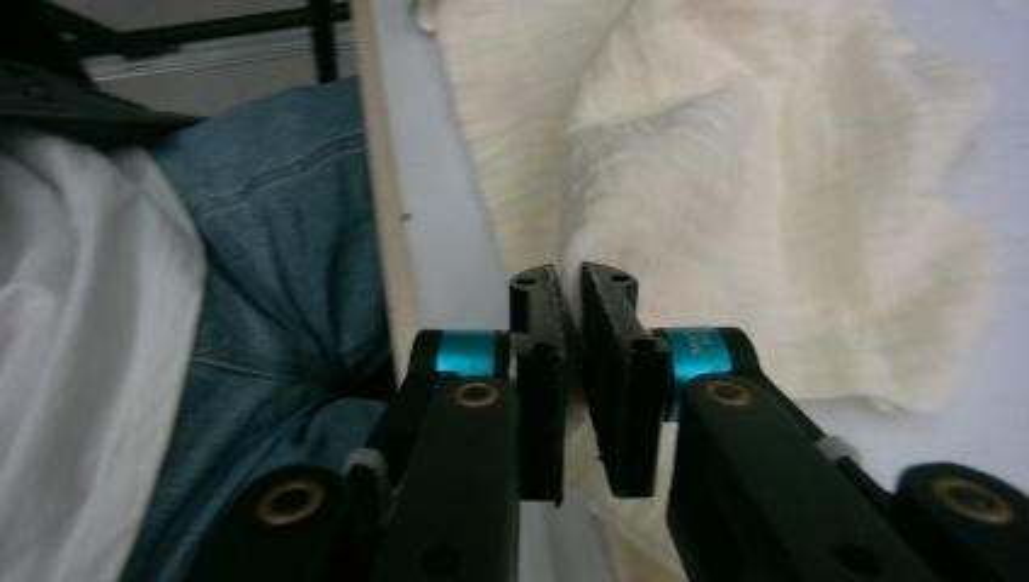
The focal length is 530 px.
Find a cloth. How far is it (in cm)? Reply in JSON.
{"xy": [738, 132], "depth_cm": 19.2}
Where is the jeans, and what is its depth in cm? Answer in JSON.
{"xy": [265, 168], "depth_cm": 31.4}
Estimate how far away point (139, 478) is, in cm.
20.8
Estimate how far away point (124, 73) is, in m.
1.188
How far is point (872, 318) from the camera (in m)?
0.161
